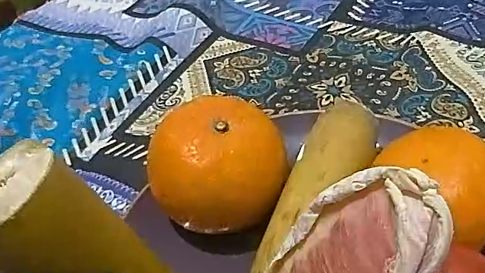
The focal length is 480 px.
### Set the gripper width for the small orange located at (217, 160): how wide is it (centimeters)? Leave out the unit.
6.5

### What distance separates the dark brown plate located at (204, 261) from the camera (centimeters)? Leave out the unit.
22.3

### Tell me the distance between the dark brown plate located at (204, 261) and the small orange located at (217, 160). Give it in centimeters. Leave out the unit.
5.3

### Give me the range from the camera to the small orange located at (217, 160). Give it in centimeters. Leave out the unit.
20.1

